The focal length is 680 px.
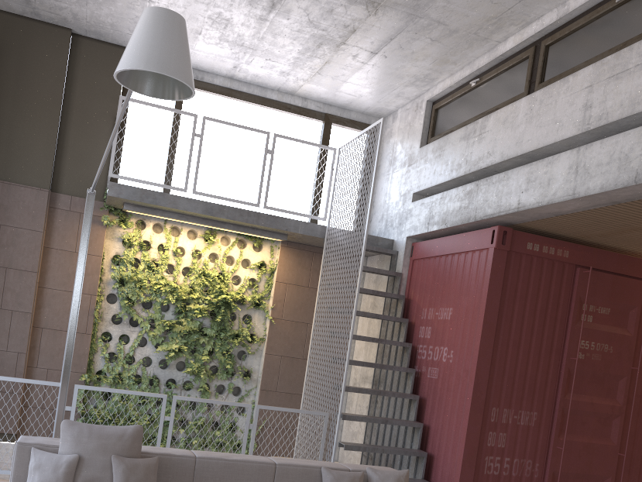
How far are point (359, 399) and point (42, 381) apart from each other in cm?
432

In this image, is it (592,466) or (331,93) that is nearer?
(592,466)

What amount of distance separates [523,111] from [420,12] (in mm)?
1415

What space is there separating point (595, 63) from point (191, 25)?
14.6 ft

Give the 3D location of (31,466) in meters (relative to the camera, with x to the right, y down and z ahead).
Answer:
(-1.95, 1.50, 4.34)

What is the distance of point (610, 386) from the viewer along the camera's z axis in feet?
24.2

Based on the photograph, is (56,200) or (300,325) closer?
(56,200)

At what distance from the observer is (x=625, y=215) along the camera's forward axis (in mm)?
6139

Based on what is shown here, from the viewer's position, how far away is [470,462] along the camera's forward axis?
671cm

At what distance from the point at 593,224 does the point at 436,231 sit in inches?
76.1

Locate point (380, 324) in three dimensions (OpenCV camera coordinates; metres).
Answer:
(0.79, 1.10, 9.00)

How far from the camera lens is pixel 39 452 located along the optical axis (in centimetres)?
440

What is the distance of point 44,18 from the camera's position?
340 inches

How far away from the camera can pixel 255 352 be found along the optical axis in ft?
30.7

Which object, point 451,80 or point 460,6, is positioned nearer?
point 460,6

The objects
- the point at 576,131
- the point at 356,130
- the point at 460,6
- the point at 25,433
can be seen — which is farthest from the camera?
the point at 356,130

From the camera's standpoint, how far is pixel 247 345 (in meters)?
9.17

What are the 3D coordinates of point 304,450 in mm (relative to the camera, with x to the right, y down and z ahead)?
(-195, 2524, 7959)

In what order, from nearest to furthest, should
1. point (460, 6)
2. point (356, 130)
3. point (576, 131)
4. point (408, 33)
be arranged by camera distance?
point (576, 131), point (460, 6), point (408, 33), point (356, 130)

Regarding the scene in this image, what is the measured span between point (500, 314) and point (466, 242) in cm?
95

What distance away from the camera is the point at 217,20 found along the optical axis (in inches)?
315

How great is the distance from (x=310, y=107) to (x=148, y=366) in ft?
14.0

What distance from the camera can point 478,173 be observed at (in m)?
7.60
